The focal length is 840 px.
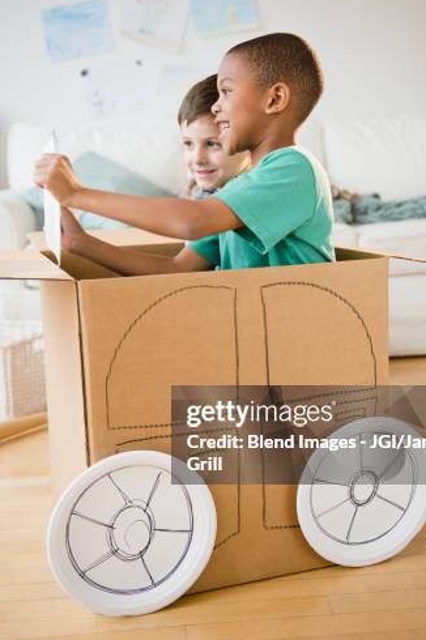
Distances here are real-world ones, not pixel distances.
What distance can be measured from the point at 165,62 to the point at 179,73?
0.27 ft

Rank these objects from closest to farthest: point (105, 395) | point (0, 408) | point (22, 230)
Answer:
1. point (105, 395)
2. point (0, 408)
3. point (22, 230)

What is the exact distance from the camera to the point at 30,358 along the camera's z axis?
7.13 feet

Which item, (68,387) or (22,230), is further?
(22,230)

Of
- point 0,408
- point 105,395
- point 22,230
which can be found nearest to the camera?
point 105,395

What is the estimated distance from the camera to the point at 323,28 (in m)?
3.78

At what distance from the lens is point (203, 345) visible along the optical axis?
1.18 meters

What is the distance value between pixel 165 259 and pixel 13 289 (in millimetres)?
1236

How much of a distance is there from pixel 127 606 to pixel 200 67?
3011 millimetres

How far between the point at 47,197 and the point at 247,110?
33cm

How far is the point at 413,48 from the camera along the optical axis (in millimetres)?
3827

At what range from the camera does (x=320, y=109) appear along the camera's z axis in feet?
12.6

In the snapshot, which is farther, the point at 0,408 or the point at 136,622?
the point at 0,408

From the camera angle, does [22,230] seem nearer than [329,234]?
No

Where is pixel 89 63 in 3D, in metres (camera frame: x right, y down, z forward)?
(-0.55, -1.15, 3.74)

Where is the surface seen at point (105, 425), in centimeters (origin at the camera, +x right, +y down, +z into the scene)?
(-15, 14, 116)

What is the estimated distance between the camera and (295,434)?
125cm

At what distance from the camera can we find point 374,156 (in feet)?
11.1

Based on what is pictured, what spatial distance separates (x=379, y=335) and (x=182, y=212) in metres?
0.36

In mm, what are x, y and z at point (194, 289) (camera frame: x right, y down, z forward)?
(-26, -43, 1162)

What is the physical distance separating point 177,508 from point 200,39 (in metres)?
2.96

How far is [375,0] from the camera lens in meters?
3.78

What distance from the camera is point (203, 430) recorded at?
1.21 metres
